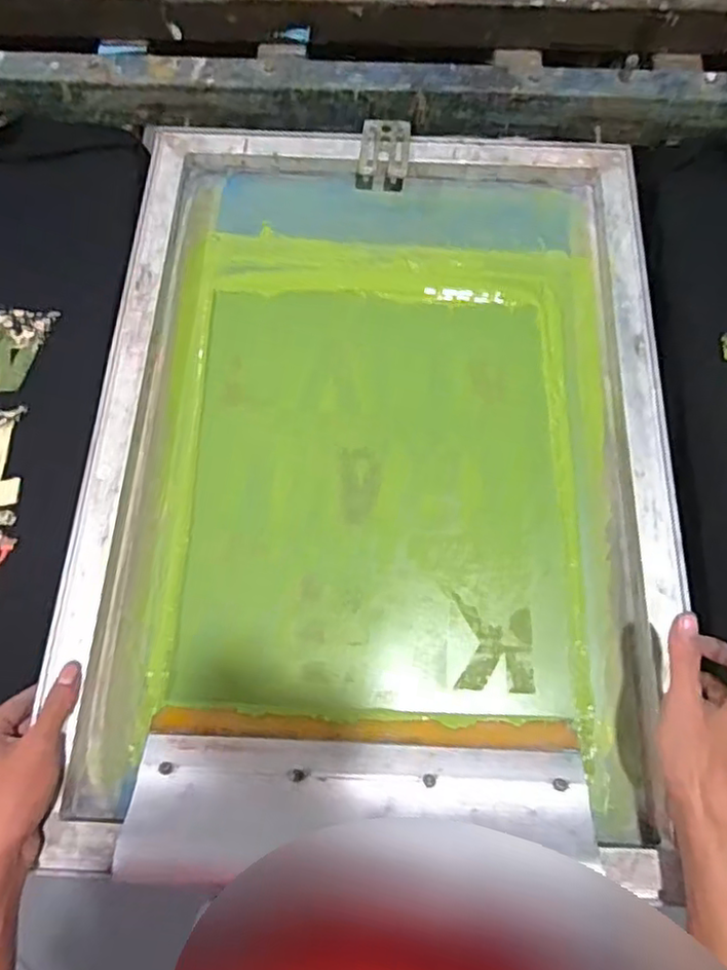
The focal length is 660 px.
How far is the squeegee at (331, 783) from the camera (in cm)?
48.6
